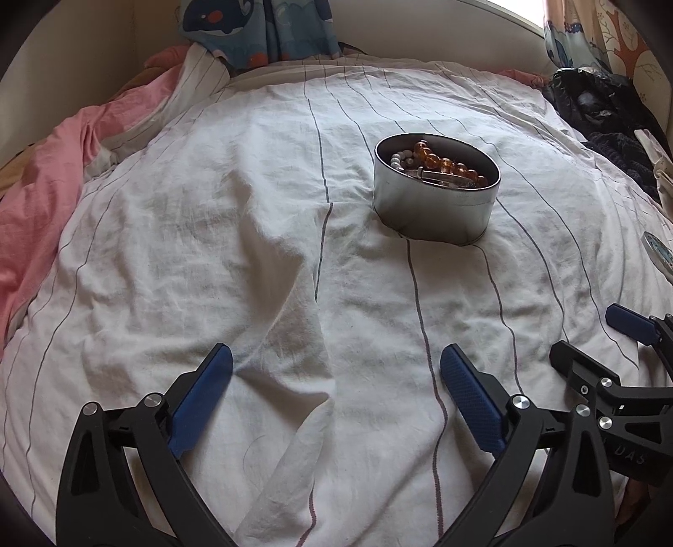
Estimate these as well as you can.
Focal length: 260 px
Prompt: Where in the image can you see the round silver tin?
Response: (433,206)

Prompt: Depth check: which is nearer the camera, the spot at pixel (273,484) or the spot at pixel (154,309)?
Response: the spot at pixel (273,484)

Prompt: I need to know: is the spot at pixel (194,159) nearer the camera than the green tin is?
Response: green tin not found

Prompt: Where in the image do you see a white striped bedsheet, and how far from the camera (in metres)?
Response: (261,252), 0.131 meters

